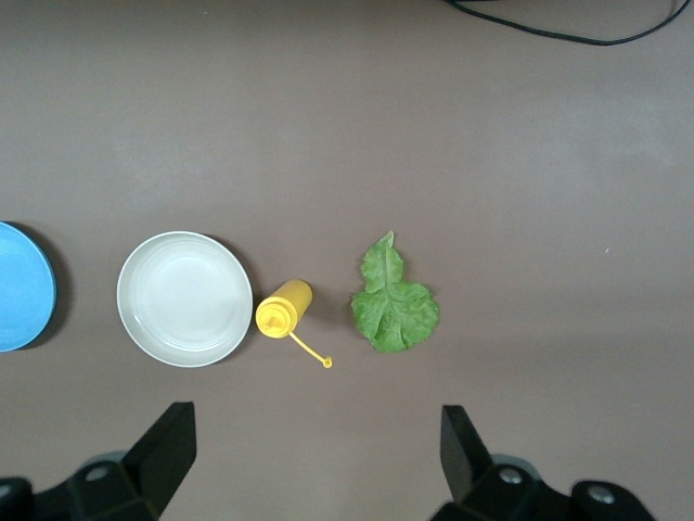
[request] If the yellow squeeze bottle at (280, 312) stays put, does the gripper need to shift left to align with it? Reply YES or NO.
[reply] YES.
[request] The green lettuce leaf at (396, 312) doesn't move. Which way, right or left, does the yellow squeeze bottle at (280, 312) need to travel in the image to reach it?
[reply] Right.
